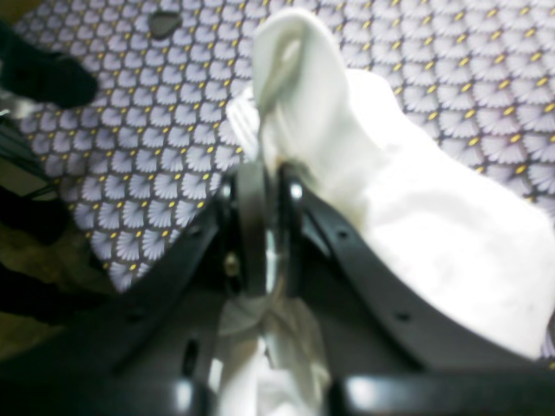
What's the range from the camera to the surface at (x=108, y=161)?
=> 32.6 cm
Can you tell me which is farther away, the surface at (x=548, y=195) or the surface at (x=98, y=71)?
=> The surface at (x=98, y=71)
Which is closer to the camera if you compare the surface at (x=121, y=126) and the surface at (x=450, y=48)?
=> The surface at (x=450, y=48)
Does the camera see the surface at (x=322, y=245) from a shorter distance than the surface at (x=44, y=154)?
=> Yes
Measure how far the surface at (x=98, y=71) and the surface at (x=121, y=126) are from each other.
=> 10.0 cm
Any idea how far the surface at (x=548, y=195) is from the surface at (x=108, y=161)?
=> 38.4 cm
